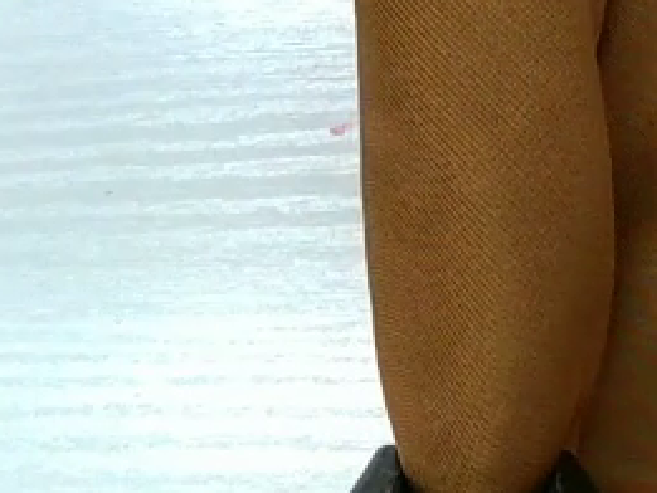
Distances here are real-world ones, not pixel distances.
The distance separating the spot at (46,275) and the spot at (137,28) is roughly 42 millimetres.
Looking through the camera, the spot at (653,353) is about 140 millimetres away.
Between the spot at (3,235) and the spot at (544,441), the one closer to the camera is the spot at (544,441).
